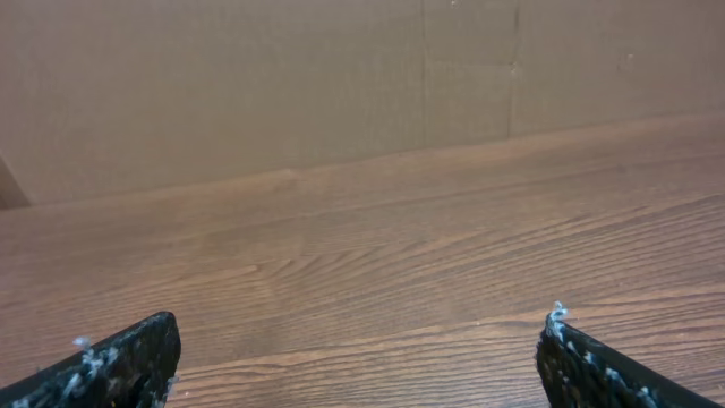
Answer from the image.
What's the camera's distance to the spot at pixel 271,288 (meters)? 0.368 meters
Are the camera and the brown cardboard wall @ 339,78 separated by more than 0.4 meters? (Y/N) Y
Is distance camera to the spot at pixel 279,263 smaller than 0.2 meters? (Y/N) N
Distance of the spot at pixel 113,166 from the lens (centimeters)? 59.7 centimeters
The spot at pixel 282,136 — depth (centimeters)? 60.0 centimeters
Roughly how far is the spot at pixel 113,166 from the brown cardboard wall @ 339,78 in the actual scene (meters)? 0.394 meters
